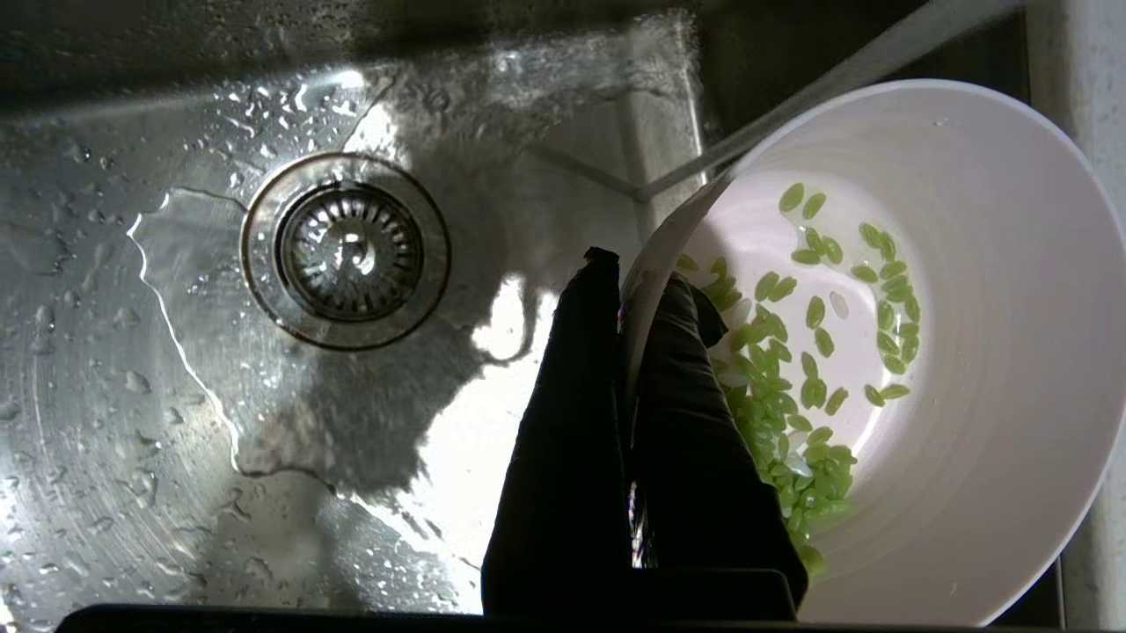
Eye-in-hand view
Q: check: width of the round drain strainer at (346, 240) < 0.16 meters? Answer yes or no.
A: Yes
